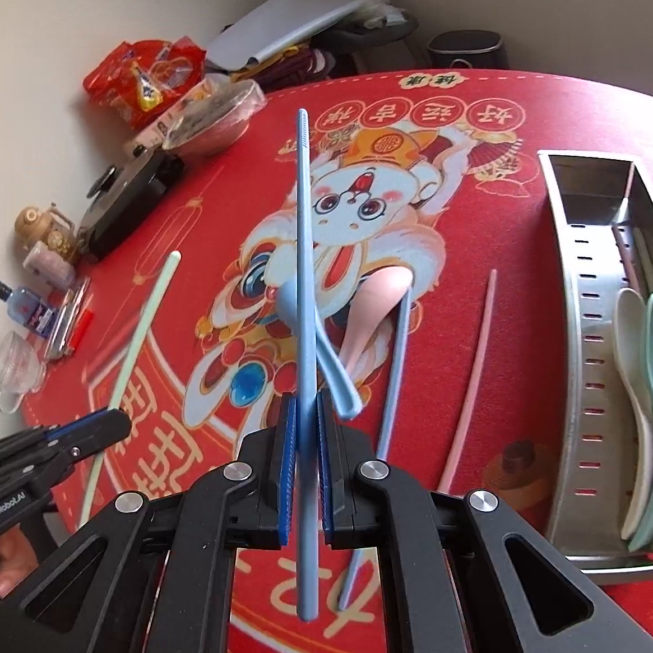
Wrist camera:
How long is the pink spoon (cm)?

~7.9 cm.

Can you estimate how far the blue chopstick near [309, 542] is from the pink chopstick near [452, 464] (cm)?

~10.8 cm.

